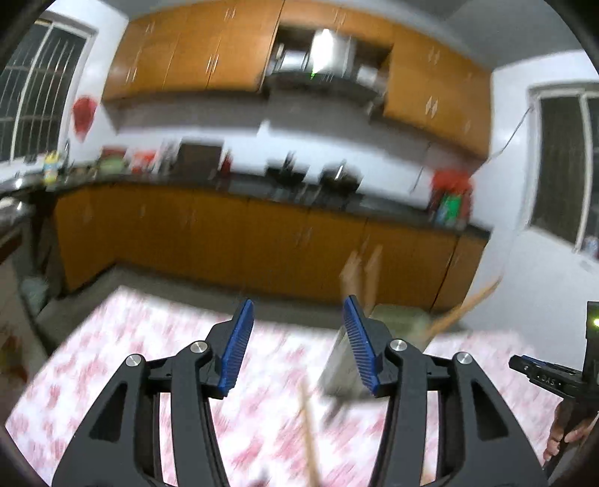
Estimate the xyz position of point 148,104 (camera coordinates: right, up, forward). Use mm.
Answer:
(-1490, 1372, 1617)

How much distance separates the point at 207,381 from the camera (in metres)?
0.062

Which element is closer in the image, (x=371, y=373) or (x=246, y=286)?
(x=371, y=373)

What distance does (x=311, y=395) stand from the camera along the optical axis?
311 millimetres

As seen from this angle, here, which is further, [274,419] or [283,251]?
[283,251]

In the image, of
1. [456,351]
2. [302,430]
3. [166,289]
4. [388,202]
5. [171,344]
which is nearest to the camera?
[302,430]

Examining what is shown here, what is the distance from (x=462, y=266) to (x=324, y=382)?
1.805 metres

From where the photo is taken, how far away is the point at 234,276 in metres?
1.545

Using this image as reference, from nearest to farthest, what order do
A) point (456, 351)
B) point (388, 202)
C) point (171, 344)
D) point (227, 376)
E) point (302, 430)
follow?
point (227, 376), point (302, 430), point (171, 344), point (456, 351), point (388, 202)

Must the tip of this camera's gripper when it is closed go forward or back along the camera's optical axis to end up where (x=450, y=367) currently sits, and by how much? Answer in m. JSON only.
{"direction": "back", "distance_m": 0.067}

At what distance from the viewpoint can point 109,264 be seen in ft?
4.714

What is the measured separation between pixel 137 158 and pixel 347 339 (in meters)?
2.275

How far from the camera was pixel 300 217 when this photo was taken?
1.420m

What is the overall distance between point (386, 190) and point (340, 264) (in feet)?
2.938

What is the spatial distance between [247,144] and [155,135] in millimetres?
956

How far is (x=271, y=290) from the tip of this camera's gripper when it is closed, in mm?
1495

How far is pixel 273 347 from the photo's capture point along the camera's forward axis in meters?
0.407

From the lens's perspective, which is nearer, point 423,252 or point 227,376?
point 227,376

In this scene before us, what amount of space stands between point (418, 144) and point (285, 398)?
7.237 feet

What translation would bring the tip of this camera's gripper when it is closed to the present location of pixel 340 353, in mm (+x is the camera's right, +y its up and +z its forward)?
(55, -107, 142)

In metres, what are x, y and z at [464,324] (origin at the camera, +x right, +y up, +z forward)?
(1.484, -0.729, 1.588)

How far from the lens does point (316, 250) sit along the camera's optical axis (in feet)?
4.881

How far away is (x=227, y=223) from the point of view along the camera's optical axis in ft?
4.666

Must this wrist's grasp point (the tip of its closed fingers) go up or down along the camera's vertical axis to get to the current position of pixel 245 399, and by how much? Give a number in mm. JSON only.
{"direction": "down", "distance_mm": 198}

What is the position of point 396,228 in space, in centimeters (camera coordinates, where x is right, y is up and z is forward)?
(65.2, 9.8, 145.2)

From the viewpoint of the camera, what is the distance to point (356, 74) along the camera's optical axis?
5.262 feet

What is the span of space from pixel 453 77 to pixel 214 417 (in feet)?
7.935
